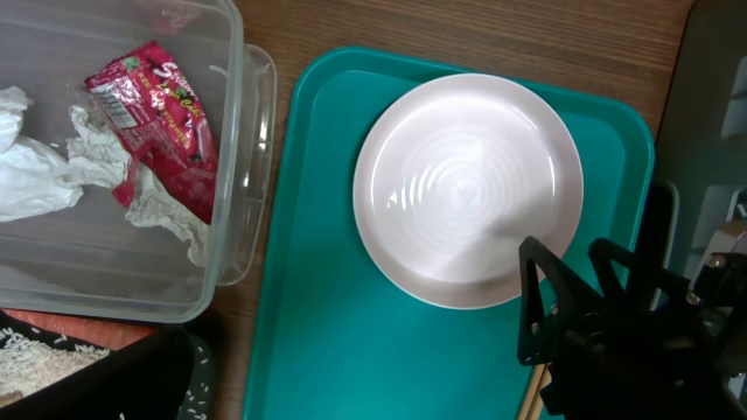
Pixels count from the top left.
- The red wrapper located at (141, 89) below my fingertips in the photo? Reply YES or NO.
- NO
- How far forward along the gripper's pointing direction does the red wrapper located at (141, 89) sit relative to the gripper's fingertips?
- approx. 20.9 centimeters
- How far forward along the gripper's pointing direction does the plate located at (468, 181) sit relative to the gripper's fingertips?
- approx. 22.4 centimeters
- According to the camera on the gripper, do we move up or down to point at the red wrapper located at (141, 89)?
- up
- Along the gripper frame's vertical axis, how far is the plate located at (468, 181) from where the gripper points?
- 4.4 centimeters down
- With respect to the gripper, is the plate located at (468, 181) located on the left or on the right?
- right
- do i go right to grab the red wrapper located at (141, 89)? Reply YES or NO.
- NO
